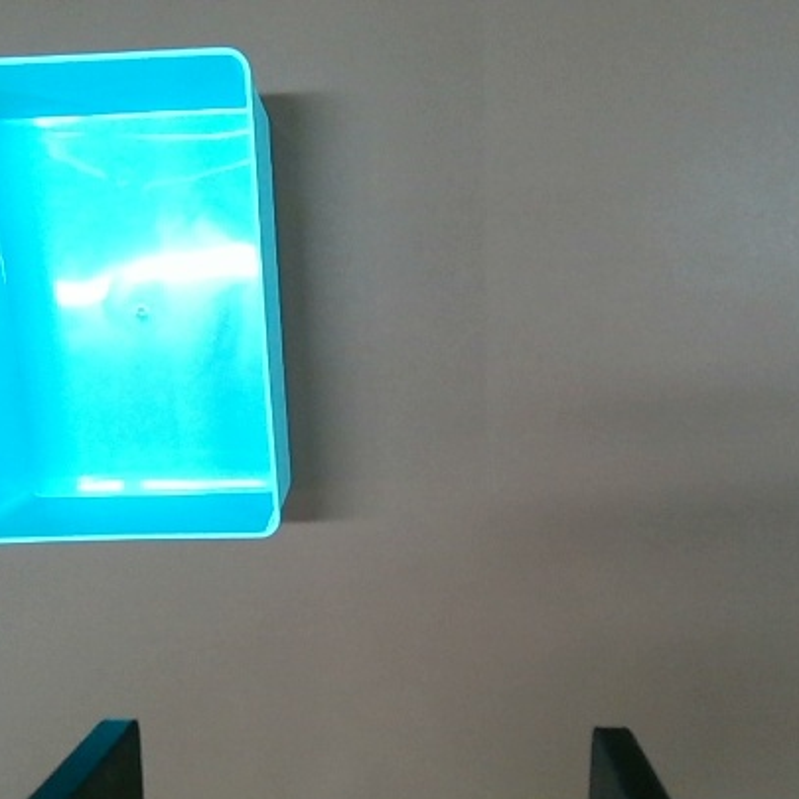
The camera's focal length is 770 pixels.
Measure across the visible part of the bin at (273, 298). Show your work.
Physical size: about 32.5 cm
Edge pixels: (71, 55), (101, 540)
Size in pixels = sqrt((101 - 71)^2 + (540 - 55)^2) = 486 px
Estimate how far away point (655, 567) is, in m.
0.65
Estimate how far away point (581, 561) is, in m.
0.65
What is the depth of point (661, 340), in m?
0.61
